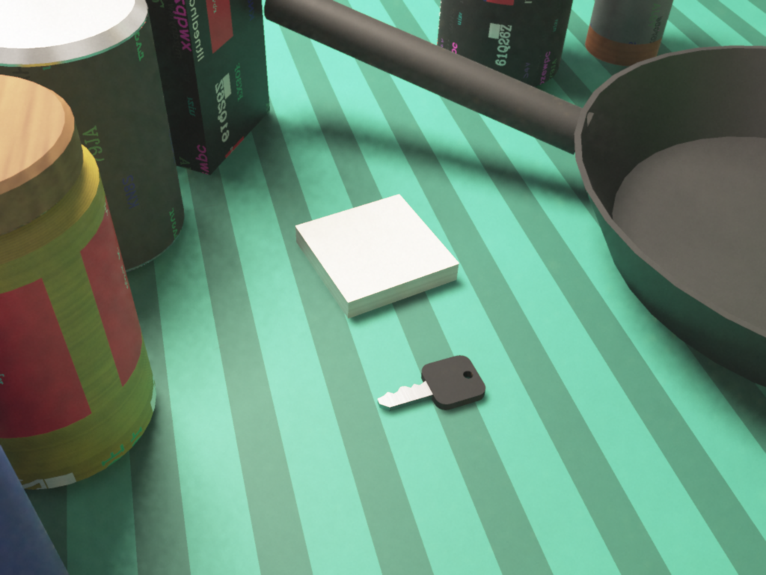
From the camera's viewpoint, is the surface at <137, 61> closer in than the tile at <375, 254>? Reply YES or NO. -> YES
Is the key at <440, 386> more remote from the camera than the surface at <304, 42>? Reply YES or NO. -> NO
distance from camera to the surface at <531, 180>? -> Looks like 41.2 centimetres.
